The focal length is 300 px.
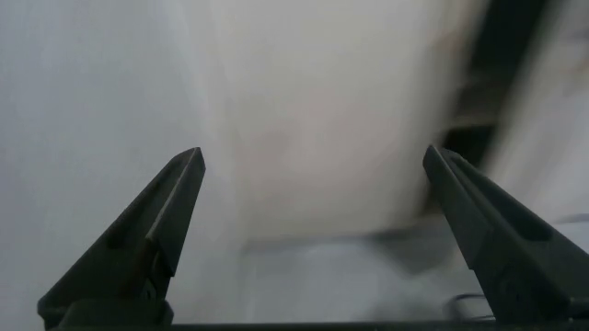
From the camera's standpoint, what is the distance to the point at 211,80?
1.470ft

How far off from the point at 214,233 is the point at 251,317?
0.342 meters

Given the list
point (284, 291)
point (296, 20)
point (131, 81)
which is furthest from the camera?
point (284, 291)

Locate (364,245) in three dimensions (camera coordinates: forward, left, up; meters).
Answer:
(0.838, -0.202, -0.212)

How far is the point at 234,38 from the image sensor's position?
40.9 cm

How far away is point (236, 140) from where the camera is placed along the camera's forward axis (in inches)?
20.64

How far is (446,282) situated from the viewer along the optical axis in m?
0.743

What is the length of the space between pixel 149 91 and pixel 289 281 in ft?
1.994

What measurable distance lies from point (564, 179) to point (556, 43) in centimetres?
40.1

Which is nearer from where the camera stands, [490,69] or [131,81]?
[131,81]

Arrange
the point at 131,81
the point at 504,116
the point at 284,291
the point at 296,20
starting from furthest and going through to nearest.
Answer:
1. the point at 284,291
2. the point at 504,116
3. the point at 296,20
4. the point at 131,81

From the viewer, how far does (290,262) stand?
80.5cm

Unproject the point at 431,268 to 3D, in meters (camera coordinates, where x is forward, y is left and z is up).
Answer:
(0.774, -0.360, -0.260)

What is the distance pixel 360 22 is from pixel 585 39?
366mm

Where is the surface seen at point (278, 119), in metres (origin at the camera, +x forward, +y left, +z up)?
(0.503, 0.024, 0.084)

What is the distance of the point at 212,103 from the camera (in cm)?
47.2

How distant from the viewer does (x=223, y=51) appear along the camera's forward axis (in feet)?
1.378

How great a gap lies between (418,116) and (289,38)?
267 mm

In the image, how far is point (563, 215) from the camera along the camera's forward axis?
799mm

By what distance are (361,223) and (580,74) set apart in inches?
19.53

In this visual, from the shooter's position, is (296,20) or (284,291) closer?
(296,20)

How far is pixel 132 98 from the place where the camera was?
0.894 ft
